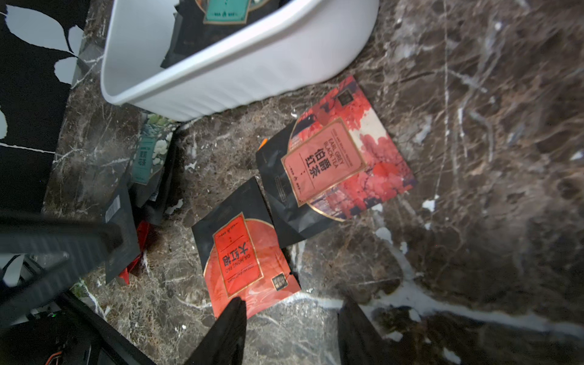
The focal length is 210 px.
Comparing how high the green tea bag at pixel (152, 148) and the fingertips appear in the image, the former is higher.
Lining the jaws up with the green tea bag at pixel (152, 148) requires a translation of 0.15m left and 0.03m up.
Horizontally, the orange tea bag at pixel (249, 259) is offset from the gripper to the left.
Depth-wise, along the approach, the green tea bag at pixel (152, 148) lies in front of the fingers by 0.15m.
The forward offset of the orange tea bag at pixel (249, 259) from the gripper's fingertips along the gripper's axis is 0.05m.
